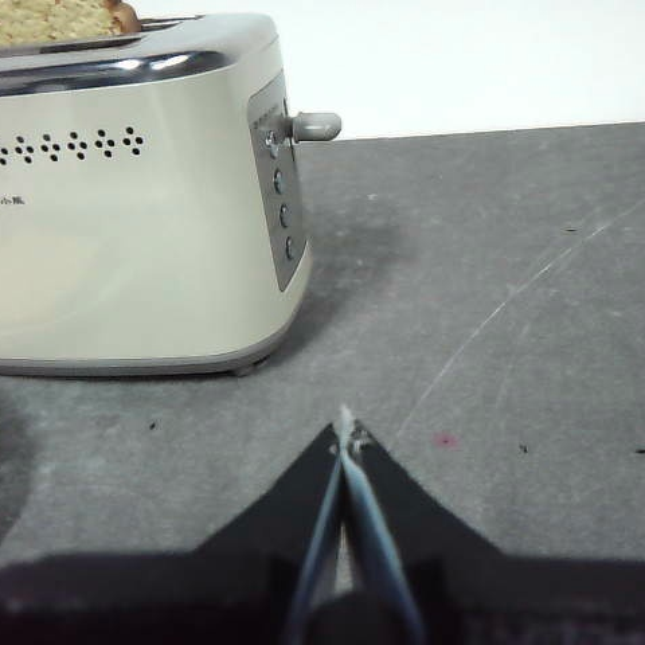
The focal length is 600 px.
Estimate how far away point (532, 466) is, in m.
0.29
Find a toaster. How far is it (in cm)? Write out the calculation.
Location: (106, 225)
Opposite edges: (121, 35), (124, 373)
Span in the image = √((124 - 121)² + (373 - 35)²) = 338 px
Real span ≈ 18.5 cm
Depth = focal length × real span / span in the image = 600 × 18.5 / 338 = 32.8 cm
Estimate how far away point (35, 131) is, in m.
0.28
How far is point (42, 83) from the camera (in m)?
0.27
